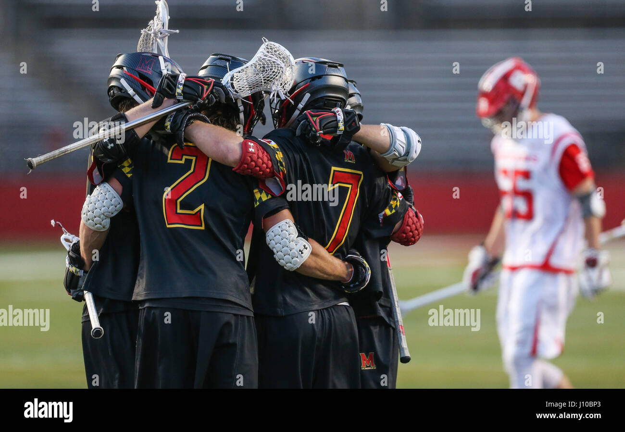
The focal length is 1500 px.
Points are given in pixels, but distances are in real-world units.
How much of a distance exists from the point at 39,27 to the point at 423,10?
815 centimetres

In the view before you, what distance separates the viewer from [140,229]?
5406 millimetres

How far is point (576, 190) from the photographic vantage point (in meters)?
7.48

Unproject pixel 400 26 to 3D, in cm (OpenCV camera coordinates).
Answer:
(186, -400, 3158)

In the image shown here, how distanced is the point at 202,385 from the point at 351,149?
126 centimetres

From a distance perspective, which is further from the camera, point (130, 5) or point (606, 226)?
point (130, 5)

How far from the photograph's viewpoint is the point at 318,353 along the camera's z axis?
579 cm

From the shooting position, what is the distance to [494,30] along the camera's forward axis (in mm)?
31609

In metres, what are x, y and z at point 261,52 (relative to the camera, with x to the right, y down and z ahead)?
(-0.19, -0.62, 5.70)

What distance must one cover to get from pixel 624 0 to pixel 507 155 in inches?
943

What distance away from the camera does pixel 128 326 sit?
5.98 m

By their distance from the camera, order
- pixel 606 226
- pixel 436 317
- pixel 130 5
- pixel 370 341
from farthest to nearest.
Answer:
pixel 130 5
pixel 606 226
pixel 436 317
pixel 370 341

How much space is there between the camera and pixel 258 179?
5434 mm

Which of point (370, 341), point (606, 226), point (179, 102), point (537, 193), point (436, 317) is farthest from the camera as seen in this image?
point (606, 226)

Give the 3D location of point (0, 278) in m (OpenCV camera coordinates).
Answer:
(-4.27, 0.85, 20.47)

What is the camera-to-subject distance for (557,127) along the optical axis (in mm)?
7582

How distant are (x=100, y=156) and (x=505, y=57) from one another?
2657cm

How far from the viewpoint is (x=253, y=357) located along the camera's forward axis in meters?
5.44

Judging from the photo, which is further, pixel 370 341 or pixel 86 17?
pixel 86 17

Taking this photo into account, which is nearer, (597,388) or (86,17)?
(597,388)

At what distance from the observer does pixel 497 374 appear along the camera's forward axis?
11.1 meters

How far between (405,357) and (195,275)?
4.51ft
